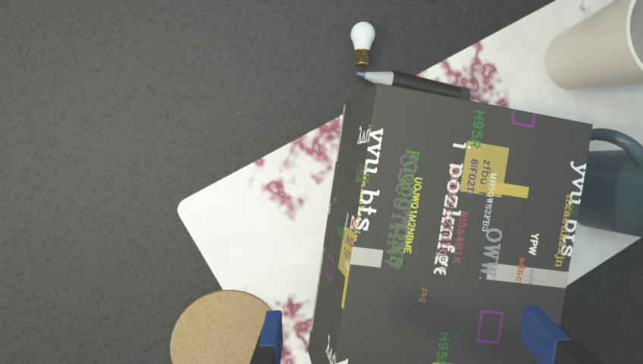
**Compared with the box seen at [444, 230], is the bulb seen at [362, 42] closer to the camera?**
No.

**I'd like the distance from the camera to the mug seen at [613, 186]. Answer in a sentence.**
It's 32.1 cm away.

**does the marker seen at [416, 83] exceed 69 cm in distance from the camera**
No.

